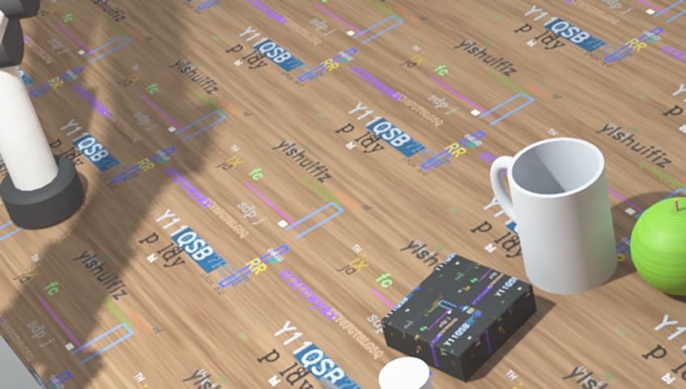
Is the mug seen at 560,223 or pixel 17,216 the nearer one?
mug seen at 560,223
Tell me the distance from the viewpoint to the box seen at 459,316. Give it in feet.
3.8
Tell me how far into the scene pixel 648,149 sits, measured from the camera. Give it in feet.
4.3
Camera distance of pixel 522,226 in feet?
3.9
